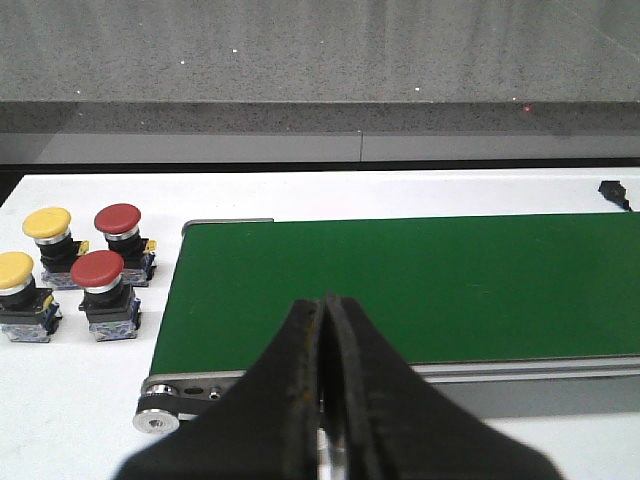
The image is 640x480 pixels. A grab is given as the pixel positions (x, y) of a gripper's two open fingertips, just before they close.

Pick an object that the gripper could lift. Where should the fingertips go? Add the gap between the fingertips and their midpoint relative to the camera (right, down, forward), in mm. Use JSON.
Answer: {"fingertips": [[67, 306], [143, 277]], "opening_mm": 59, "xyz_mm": [-173, 60, 399]}

